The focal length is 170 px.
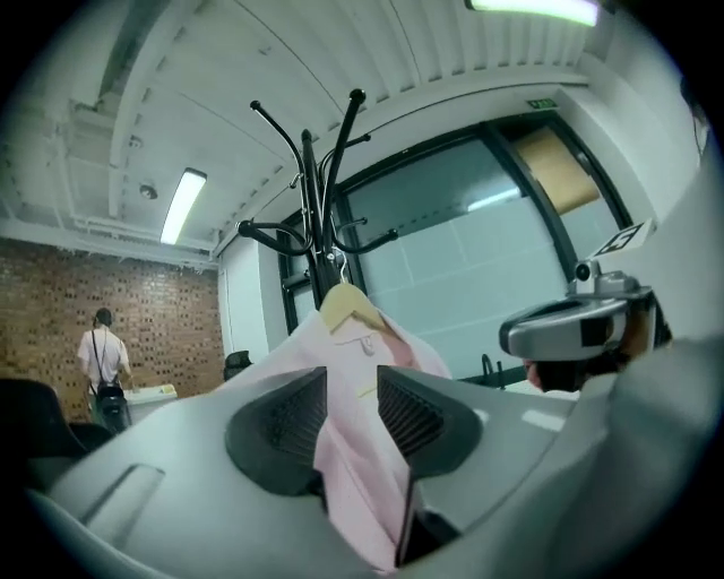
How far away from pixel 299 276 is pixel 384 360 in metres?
1.67

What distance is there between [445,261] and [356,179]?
1212 millimetres

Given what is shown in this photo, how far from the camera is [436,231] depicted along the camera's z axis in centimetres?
125.1

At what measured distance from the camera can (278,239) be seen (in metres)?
2.03

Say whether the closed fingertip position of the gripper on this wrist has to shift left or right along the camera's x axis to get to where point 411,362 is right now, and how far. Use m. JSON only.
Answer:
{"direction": "right", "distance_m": 0.079}

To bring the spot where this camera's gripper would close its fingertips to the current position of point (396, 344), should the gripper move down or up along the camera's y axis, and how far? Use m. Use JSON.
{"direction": "down", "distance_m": 0.041}

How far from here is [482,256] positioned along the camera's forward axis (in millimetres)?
1079

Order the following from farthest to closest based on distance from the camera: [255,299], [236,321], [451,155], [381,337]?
[236,321] > [255,299] > [451,155] > [381,337]

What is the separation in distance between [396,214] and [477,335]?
1.19 metres

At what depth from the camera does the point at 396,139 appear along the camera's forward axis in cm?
123.8

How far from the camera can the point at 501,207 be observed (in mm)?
1019

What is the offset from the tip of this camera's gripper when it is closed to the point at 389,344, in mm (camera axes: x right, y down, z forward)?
(45, 41, 157)

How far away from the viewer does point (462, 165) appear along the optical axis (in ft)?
3.86

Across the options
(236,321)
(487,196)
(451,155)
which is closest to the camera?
(487,196)

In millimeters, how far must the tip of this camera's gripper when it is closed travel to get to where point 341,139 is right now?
270

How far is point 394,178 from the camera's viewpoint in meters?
1.47

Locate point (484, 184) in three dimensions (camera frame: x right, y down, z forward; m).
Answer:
(1.052, -0.840, 1.088)

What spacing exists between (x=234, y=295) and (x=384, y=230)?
2.04 metres

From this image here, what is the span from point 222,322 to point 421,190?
121.88 inches

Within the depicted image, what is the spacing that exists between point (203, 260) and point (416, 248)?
9.851 feet

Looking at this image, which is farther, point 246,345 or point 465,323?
point 246,345

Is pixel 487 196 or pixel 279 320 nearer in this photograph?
pixel 487 196

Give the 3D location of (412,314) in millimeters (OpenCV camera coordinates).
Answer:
(436, 223, 1293)

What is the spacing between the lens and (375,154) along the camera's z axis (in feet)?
4.52

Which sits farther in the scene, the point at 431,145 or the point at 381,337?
the point at 431,145

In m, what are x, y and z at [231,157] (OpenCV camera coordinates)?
(-1.218, -1.256, 1.195)

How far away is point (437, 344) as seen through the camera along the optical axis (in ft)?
3.90
